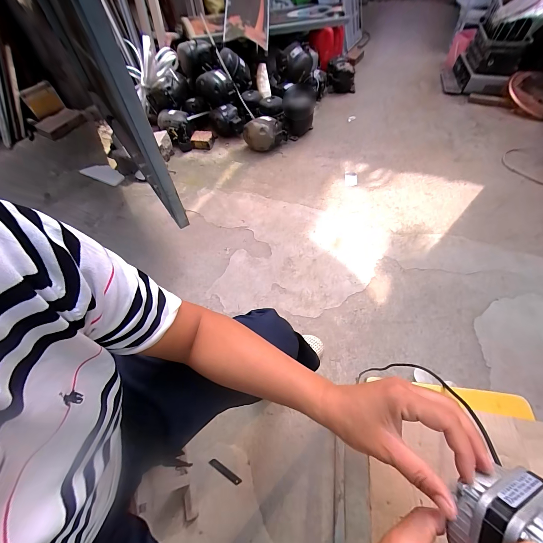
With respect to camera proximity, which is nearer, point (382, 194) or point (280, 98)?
point (382, 194)

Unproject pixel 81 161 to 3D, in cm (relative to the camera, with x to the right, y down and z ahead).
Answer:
(-106.5, -62.0, 146.7)

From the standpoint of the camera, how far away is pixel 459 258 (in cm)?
105.2

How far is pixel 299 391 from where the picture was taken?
28.8cm

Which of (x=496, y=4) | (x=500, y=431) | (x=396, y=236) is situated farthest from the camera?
(x=496, y=4)

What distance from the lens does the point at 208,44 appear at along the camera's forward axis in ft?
4.453

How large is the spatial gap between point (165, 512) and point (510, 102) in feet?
8.496

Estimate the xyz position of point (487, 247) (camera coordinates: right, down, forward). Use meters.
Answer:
(0.884, -0.099, 1.067)

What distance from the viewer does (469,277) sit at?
3.290ft

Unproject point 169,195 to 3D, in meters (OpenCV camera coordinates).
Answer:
(-0.334, -0.249, 0.856)

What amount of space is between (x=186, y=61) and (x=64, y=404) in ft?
5.584

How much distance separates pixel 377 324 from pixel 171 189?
834 mm

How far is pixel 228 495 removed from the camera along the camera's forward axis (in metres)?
0.678

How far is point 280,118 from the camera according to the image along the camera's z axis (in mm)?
1497

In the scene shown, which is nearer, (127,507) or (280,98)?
(127,507)

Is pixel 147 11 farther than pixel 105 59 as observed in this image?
Yes

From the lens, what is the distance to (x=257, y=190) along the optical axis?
133.8 centimetres

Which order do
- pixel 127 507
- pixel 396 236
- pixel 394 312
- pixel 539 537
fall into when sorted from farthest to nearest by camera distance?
pixel 396 236 > pixel 394 312 > pixel 127 507 > pixel 539 537

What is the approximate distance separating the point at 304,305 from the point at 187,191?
2.877ft

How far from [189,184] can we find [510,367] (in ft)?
4.972

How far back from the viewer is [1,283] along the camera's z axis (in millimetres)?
167

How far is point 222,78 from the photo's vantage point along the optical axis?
4.582 feet

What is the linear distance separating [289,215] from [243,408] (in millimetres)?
831
